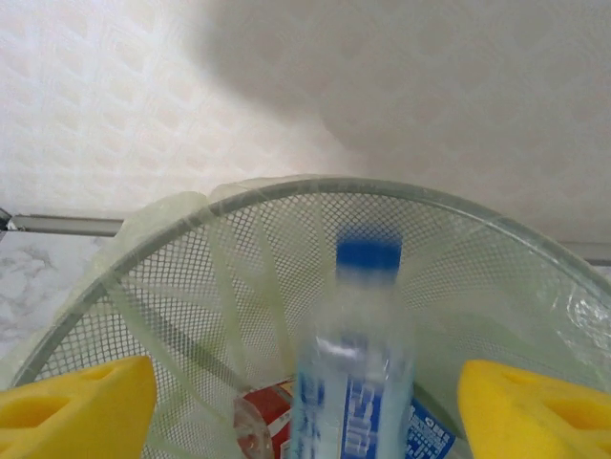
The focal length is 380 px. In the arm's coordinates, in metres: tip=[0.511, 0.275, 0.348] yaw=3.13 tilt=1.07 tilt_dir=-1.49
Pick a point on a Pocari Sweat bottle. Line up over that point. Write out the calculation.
Pocari Sweat bottle: at (355, 358)
Where the gripper would land: (346, 443)
Offset right in the picture ~ 0.009 m
Offset up in the picture ~ 0.035 m
Picture right, in the arm's axes = (cos(yaw), sin(yaw)) = (cos(3.13), sin(3.13)) = (-1.000, 0.012)
Picture up, in the arm's axes = (-sin(yaw), cos(yaw)) = (-0.012, -1.000)
Move = offset right * picture right + offset up * picture up = 0.009 * (-1.000, 0.012) + 0.035 * (-0.012, -1.000) = (-0.009, -0.035) m
New position = tip + move = (0.511, 0.275) + (-0.009, -0.035) = (0.502, 0.240) m
Distance to move = sqrt((-0.009)**2 + (-0.035)**2) = 0.036 m
Lined up before moving (within 0.02 m)? 0.036 >= 0.02, so no
